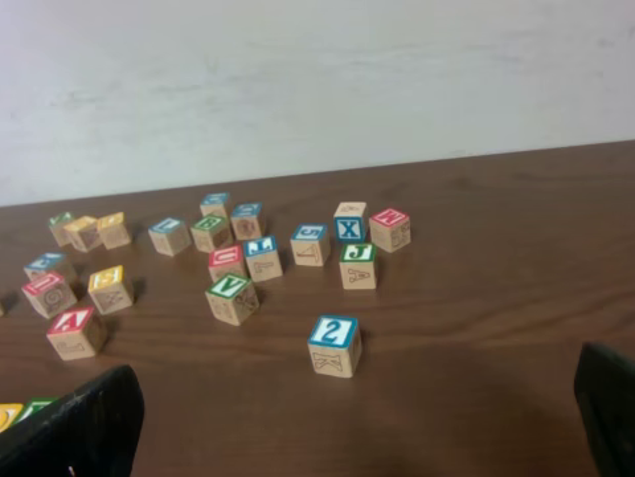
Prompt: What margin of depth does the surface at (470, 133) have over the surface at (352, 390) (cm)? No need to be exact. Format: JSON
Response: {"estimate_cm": 28}

